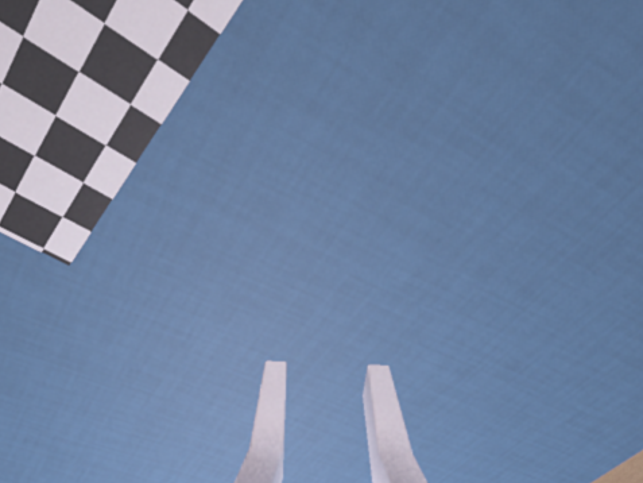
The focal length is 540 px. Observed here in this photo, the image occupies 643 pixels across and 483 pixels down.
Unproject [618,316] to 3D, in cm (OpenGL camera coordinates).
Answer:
(15.6, -3.9, -29.8)

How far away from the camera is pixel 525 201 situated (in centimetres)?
25.2

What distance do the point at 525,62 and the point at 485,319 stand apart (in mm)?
135

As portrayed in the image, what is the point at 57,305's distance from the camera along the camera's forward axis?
268mm

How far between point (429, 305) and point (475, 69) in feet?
0.400

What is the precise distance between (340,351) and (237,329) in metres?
0.058

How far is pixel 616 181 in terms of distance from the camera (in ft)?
0.816

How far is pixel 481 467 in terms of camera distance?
37.5 centimetres

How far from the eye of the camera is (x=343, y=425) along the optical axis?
0.340m

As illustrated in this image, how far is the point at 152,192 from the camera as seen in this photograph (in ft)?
0.770

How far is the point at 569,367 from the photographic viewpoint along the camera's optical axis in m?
0.320

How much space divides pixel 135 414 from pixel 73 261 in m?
0.118

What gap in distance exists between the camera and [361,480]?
377mm

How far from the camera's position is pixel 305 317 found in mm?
284

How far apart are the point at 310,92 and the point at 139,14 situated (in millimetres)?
69

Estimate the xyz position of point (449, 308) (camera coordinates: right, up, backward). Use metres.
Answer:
(0.066, -0.035, -0.287)

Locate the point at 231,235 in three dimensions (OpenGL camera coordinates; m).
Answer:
(-0.042, 0.003, -0.251)
